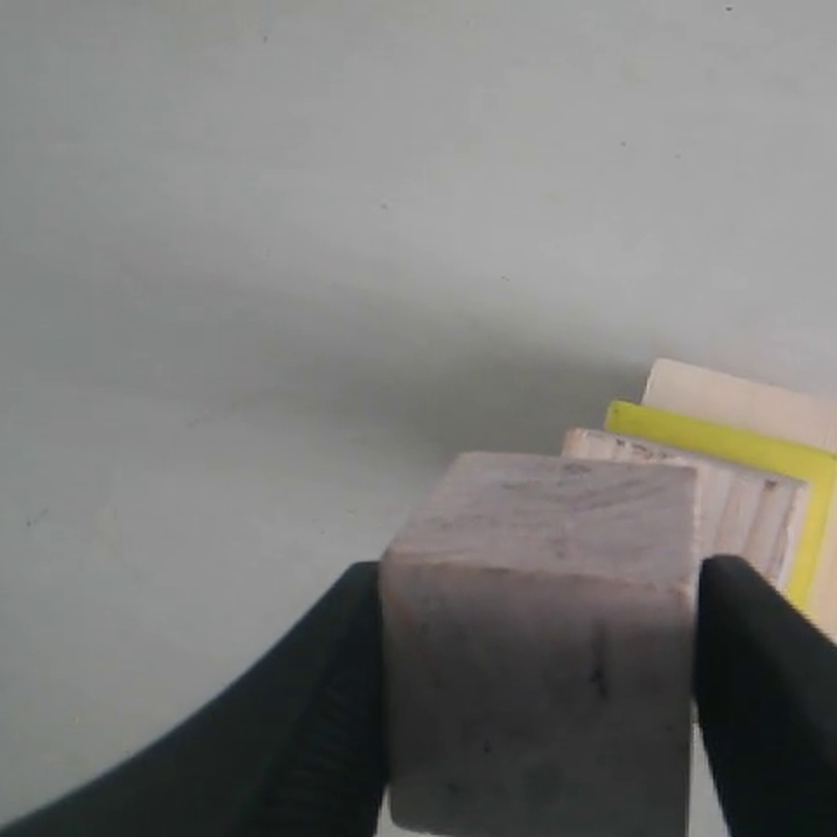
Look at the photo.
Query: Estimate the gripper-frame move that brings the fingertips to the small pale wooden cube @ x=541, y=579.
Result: 0.1 centimetres to the left; 1.9 centimetres up; 1.7 centimetres back
